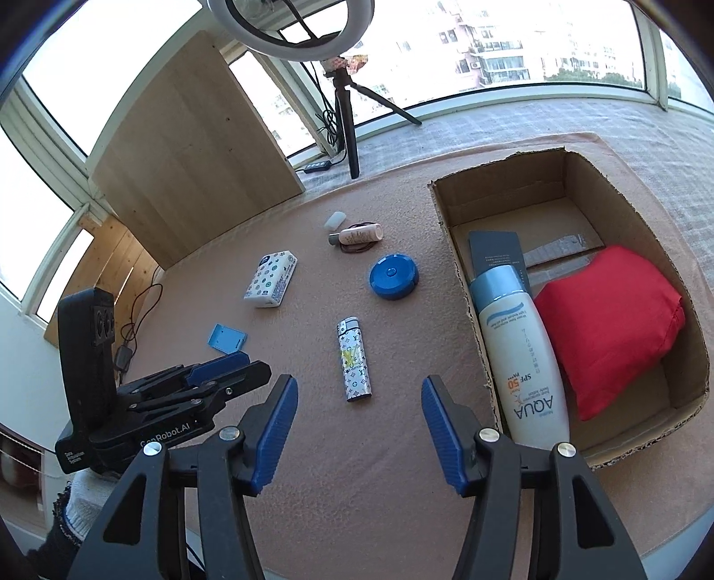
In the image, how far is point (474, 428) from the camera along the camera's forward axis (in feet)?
0.260

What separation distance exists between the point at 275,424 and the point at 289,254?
0.988 ft

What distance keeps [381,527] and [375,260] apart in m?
0.269

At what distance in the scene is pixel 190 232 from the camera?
1.900 ft

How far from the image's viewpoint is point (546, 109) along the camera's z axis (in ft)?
1.062

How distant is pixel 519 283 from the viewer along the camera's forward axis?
0.185 metres

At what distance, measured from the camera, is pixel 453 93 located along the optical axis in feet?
1.367

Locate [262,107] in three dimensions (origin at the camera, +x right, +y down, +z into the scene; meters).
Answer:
(-0.207, -0.439, 0.450)

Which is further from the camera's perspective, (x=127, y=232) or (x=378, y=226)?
(x=127, y=232)

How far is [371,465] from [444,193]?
0.257 meters

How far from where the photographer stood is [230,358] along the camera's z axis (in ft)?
0.719

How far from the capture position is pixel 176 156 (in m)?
0.421

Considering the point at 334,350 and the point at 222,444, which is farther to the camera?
the point at 334,350

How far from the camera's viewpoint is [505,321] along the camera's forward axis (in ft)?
0.572

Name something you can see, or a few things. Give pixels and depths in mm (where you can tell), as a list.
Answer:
- cardboard box (451, 210): 262 mm
- dark grey card (496, 252): 230 mm
- white sunscreen bottle (525, 357): 156 mm
- red cloth pouch (612, 321)

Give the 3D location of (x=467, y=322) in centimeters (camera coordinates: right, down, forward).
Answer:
(9.4, 1.1, 22.6)

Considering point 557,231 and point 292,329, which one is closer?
point 557,231

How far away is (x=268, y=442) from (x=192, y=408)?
84 millimetres
